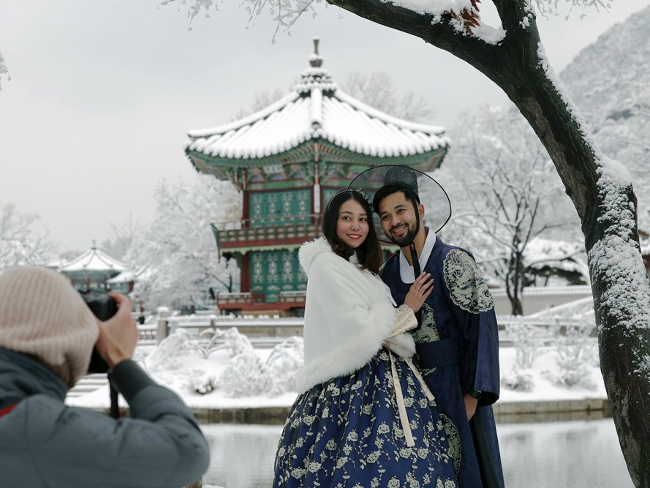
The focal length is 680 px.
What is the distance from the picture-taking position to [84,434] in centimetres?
121

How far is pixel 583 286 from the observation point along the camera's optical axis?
76.9 ft

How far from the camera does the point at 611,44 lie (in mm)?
72337

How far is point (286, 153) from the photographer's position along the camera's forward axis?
1850cm

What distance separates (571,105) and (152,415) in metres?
3.06

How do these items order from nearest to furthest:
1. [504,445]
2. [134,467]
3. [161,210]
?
[134,467]
[504,445]
[161,210]

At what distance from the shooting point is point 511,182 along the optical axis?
21553mm

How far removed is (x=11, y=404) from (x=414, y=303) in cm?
220

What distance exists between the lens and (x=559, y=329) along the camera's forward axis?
13300mm

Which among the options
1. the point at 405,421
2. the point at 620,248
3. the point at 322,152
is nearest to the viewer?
the point at 405,421

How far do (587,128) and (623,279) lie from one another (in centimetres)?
84

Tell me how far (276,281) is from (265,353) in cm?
731

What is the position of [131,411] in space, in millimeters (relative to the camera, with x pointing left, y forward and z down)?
(396, 1378, 342)

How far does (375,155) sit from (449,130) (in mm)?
5978

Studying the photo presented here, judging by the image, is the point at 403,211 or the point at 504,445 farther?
the point at 504,445

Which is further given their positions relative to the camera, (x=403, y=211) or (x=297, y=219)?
(x=297, y=219)

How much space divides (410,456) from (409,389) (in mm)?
301

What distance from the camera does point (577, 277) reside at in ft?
91.0

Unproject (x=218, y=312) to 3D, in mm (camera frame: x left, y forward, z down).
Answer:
(3270, 20848, 2096)

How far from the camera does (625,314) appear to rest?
3.47 metres

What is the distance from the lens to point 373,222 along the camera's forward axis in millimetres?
3392

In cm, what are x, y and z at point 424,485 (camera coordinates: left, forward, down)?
(-41, 284, 101)
